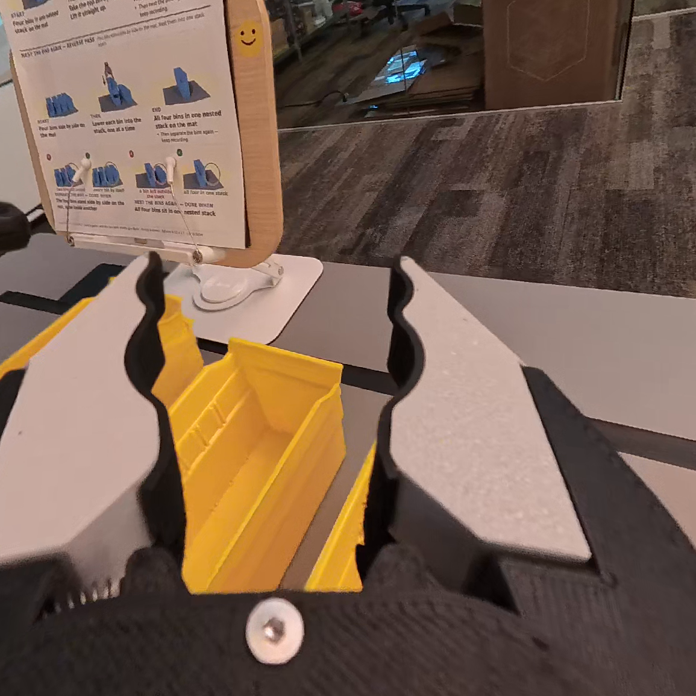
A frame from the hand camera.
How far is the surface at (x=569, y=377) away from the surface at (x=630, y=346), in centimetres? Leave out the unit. 6.2
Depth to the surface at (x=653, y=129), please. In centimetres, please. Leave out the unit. 209.6
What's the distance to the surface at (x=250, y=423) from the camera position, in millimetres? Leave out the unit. 422
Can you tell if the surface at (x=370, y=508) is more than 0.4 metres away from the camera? Nope
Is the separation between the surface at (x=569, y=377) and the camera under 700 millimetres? Yep
